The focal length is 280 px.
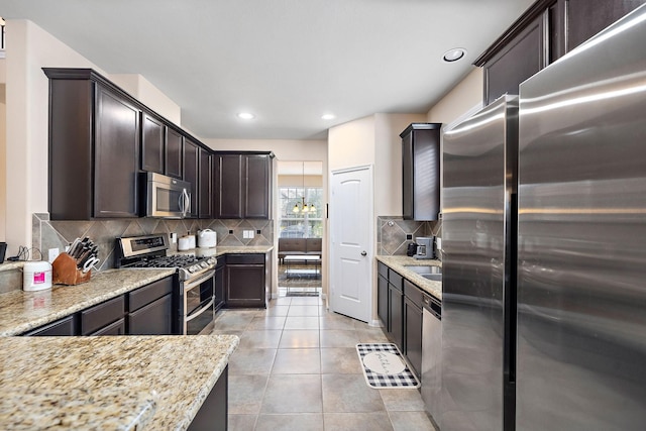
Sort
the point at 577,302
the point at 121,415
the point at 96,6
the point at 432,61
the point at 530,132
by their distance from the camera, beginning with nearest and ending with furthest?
the point at 121,415
the point at 577,302
the point at 530,132
the point at 96,6
the point at 432,61

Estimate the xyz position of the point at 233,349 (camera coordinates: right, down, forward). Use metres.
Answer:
(-0.32, 0.48, 0.99)

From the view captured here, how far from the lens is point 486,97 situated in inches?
61.8

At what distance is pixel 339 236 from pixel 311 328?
4.30 ft

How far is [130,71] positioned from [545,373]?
3560 millimetres

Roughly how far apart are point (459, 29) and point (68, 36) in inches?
115

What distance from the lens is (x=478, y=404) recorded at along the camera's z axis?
123 cm

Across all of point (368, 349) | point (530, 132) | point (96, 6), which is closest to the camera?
point (530, 132)

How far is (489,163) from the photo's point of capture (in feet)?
3.74

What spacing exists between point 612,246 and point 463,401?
1.07m

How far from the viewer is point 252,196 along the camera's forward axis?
4.51 m

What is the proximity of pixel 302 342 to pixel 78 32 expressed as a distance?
11.0 ft

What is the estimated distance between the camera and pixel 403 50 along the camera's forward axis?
2287 mm

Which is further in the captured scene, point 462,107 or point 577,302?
point 462,107

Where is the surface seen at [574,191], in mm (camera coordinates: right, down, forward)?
(667, -64, 740)

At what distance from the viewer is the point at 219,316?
390 cm

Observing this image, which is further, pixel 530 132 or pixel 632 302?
pixel 530 132

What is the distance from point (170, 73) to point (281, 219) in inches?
243

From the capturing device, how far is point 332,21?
1.94 meters

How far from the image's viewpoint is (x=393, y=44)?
7.23 feet

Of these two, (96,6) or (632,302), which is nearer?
(632,302)

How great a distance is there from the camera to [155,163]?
274cm

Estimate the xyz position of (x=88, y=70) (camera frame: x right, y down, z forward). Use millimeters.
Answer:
(-1630, -1009, 1938)
